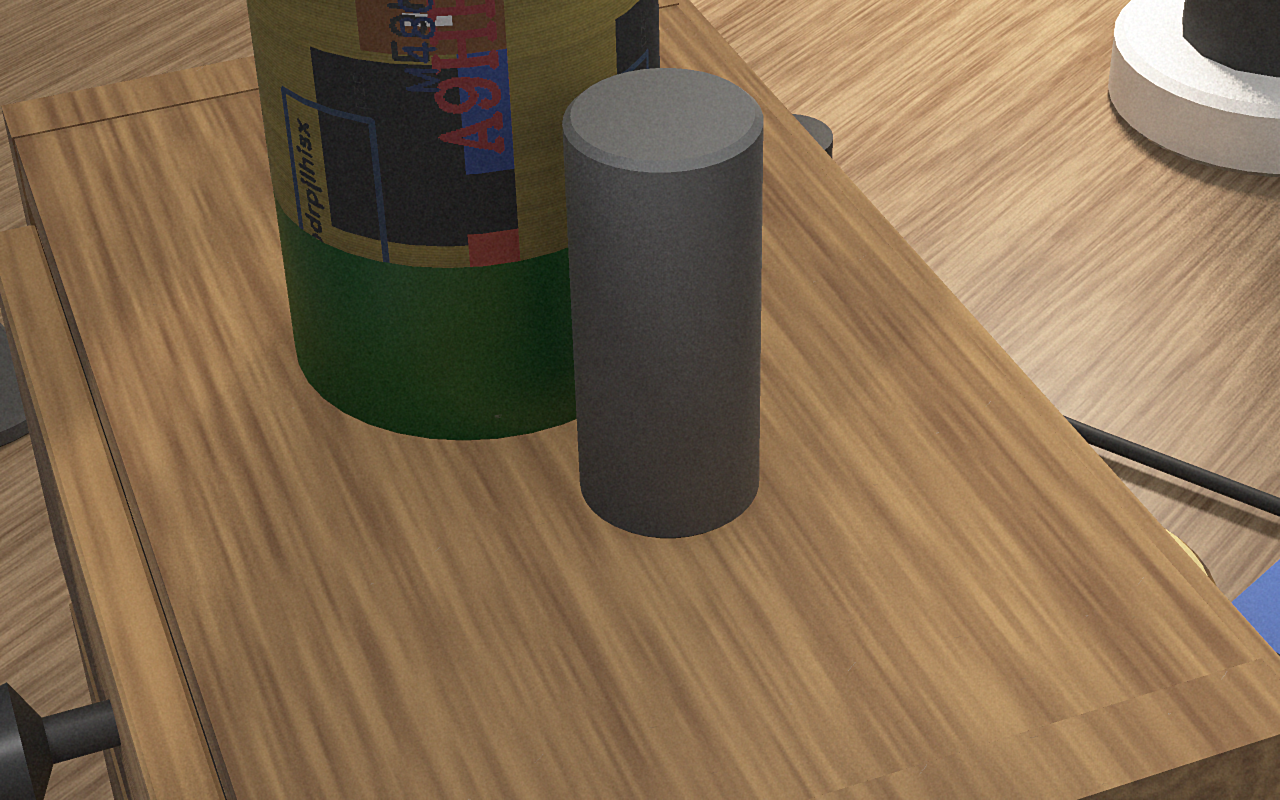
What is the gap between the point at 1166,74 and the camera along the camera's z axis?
0.990 meters

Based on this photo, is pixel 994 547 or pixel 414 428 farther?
pixel 414 428

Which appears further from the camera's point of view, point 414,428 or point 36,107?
point 36,107

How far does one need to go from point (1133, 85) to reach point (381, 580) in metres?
0.675

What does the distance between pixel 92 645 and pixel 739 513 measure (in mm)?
162

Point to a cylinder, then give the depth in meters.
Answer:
[666, 297], 0.382 meters

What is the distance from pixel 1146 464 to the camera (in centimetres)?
82.3

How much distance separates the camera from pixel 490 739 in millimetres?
376

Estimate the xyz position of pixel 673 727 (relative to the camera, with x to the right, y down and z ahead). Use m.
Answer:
(0.006, 0.054, 0.377)

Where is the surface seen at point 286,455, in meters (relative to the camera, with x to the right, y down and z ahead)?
(-0.068, 0.011, 0.438)

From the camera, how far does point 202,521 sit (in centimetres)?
42.3

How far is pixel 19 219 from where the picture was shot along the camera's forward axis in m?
0.982

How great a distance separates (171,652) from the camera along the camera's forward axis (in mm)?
421

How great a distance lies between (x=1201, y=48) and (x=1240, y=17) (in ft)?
0.092

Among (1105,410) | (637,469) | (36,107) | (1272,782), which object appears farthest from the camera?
(1105,410)

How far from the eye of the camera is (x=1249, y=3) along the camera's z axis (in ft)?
3.186

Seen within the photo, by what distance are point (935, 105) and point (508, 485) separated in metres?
0.652

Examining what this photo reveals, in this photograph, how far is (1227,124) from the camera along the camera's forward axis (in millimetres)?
974
